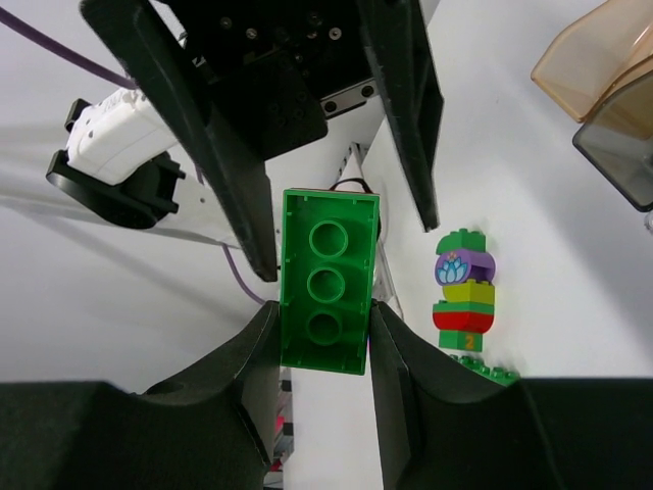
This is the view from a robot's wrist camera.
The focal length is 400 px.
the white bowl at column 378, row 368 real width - no white bowl in this image
